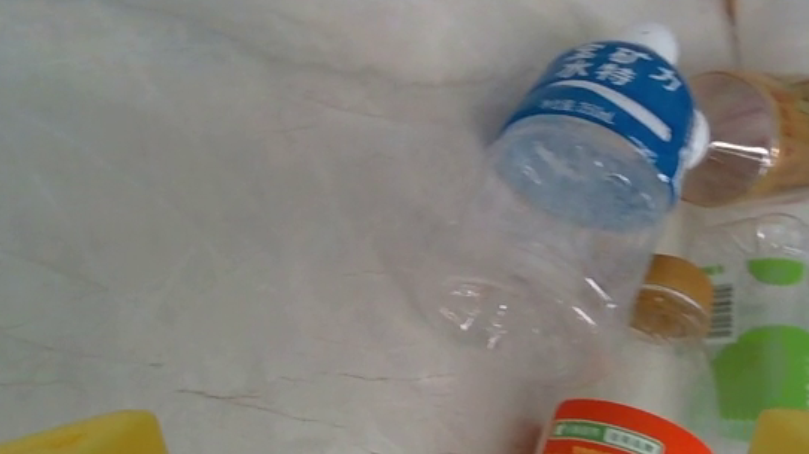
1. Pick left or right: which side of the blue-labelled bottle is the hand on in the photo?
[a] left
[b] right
[a]
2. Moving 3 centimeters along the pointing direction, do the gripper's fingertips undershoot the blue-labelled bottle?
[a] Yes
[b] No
[a]
